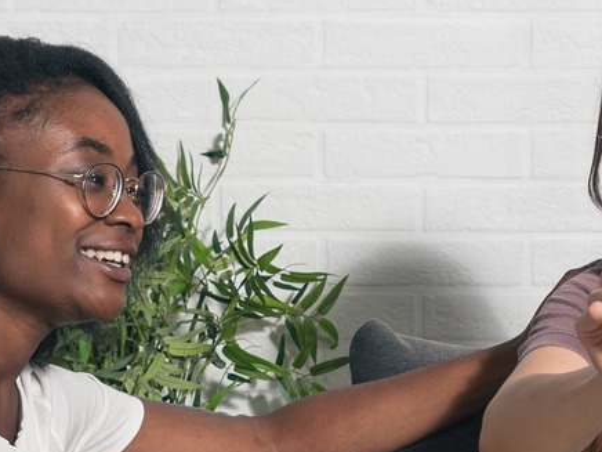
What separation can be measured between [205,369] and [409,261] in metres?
0.44

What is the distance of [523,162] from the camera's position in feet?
8.30

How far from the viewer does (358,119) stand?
2.54m

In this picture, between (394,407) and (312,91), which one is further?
(312,91)

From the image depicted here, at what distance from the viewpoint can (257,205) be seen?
2426 mm

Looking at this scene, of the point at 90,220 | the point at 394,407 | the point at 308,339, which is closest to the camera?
the point at 90,220

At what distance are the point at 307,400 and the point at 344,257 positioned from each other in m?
0.64

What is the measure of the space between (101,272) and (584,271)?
71cm

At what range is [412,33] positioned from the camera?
252cm

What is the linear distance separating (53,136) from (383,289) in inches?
44.1

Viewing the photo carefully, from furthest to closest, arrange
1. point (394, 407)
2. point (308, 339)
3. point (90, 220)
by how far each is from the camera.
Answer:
1. point (308, 339)
2. point (394, 407)
3. point (90, 220)

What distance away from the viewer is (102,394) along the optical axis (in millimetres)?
1844

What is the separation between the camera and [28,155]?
1.53 meters

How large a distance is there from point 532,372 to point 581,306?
169 mm

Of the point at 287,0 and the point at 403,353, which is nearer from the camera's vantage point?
the point at 403,353

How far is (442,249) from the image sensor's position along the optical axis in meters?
2.53

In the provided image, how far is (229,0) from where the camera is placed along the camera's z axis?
255cm

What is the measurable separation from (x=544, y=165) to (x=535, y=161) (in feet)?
0.07

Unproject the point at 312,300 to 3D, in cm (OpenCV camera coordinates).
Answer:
(2, 14, 244)

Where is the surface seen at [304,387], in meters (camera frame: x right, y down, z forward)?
(0.01, 0.30, 2.46)

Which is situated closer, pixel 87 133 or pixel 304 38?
pixel 87 133

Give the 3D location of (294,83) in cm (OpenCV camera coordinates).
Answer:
(-1, -27, 254)

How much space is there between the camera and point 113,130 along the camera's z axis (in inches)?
63.4
